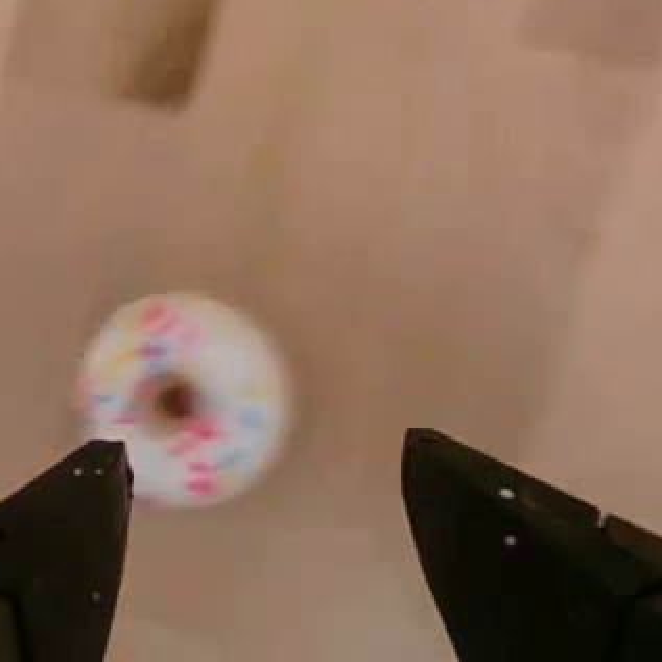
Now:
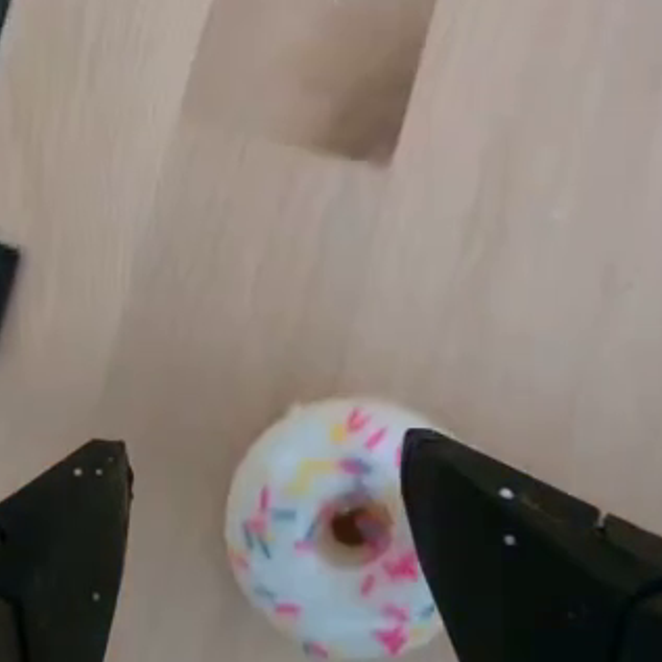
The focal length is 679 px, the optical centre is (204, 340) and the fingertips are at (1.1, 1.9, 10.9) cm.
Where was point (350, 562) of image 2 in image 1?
[167, 430]
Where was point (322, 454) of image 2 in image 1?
[131, 344]
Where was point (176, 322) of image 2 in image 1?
[12, 244]
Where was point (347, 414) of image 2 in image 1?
[151, 309]
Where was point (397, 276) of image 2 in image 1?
[197, 202]
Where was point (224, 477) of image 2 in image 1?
[66, 366]
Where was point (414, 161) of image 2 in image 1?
[210, 106]
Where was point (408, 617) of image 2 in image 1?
[213, 469]
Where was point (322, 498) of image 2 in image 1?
[135, 380]
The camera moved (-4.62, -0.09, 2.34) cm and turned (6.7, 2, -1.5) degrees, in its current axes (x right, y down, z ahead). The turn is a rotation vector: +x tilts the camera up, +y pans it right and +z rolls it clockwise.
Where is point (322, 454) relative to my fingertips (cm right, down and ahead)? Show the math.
Same point in image 1: (131, 344)
Lens distortion: small
Without the rotation = (131, 344) rotated by (-6.7, -2, 1.5) degrees = (105, 422)
Disparity in x = 105 - 322 = -217 px
Pixels from centre = 105 - 204 = -99 px
Depth = (focal length * move right - pixels from centre * move ahead) / disparity = (679 * (-4.62) - (-99) * 2.34) / (-217) = (-3136.98 - (-231.66)) / (-217) = -2905.32 / (-217) = 13.4 cm
Right of the camera = (x - centre x) * depth / focal length = (322 - 204) * 13.4 / 679 = 2.3 cm
Down from the camera = (y - centre y) * depth / focal length = (454 - 340) * 13.4 / 679 = 2.2 cm
From the fingertips = (right, down, depth) - fingertips = (2.3, 2.2, 13.4) - (1.1, 1.9, 10.9) = (1.2, 0.3, 2.5) cm
If I closed now, would that point be between the fingertips? no
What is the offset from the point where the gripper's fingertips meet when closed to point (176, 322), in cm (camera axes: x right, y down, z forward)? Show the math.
Same point in image 1: (12, 244)
Lens distortion: small
Without the rotation = (12, 244) rotated by (-6.7, -2, 1.5) degrees = (-10, 318)
Disparity in x = -10 - 176 = -186 px
Pixels from centre = -10 - 204 = -214 px
Depth = (focal length * move right - pixels from centre * move ahead) / disparity = (679 * (-4.62) - (-214) * 2.34) / (-186) = (-3136.98 - (-500.76)) / (-186) = -2636.22 / (-186) = 14.2 cm
Right of the camera = (x - centre x) * depth / focal length = (176 - 204) * 14.2 / 679 = -0.6 cm
Down from the camera = (y - centre y) * depth / focal length = (322 - 340) * 14.2 / 679 = -0.4 cm
From the fingertips = (right, down, depth) - fingertips = (-0.6, -0.4, 14.2) - (1.1, 1.9, 10.9) = (-1.7, -2.3, 3.3) cm
If I closed now, would that point be between the fingertips? no
